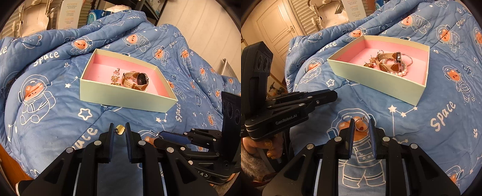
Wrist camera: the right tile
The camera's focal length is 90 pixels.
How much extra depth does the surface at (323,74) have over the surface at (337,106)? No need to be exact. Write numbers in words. Six centimetres
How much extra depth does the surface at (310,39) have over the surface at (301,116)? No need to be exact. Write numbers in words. Seventeen centimetres
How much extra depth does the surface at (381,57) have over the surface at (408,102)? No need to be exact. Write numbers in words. Seven centimetres
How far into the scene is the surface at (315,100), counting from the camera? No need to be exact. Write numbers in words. Twelve centimetres
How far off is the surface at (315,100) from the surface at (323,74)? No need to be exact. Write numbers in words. Thirteen centimetres
